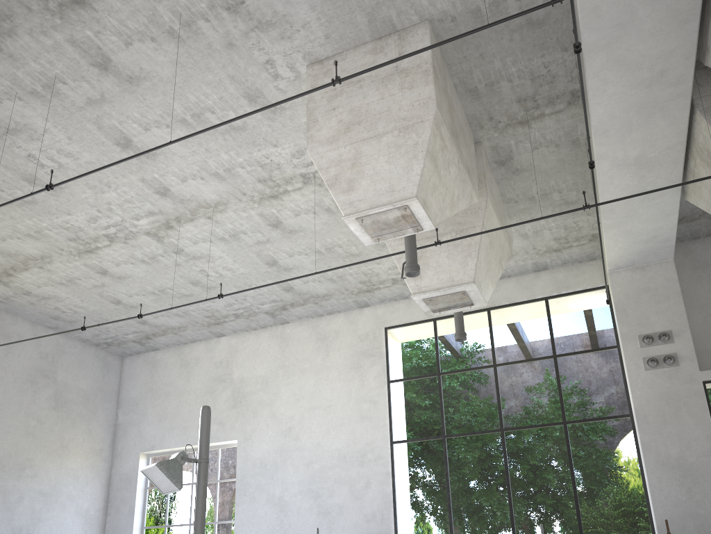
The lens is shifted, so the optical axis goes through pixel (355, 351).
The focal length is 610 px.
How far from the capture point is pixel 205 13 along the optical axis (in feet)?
27.4

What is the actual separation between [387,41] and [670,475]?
10.0 metres

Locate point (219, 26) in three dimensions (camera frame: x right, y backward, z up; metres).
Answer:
(-1.91, -8.54, 4.55)

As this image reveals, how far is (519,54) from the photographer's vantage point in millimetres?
9168

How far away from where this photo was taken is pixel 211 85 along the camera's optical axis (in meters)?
9.56

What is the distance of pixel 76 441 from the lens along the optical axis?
18.7 metres

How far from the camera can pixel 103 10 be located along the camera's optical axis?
824 centimetres

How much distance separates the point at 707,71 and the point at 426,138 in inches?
199

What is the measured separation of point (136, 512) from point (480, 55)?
637 inches

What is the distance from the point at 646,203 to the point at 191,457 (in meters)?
22.2

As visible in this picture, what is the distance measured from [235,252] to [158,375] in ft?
24.6

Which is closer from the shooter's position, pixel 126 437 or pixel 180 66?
pixel 180 66

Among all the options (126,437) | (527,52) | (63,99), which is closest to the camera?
(527,52)

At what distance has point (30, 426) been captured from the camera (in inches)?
683

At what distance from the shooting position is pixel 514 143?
1110 cm

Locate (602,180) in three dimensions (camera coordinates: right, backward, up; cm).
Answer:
(444, -1097, 308)

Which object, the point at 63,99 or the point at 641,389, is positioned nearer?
the point at 63,99

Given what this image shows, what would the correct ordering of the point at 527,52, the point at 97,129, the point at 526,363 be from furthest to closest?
the point at 526,363 → the point at 97,129 → the point at 527,52

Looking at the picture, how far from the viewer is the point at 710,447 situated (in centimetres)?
1248

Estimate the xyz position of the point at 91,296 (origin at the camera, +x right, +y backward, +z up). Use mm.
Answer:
(-7174, -16560, 1502)

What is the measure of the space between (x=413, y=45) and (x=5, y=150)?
24.4ft

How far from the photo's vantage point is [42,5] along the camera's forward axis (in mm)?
8141

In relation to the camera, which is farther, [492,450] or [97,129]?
[492,450]
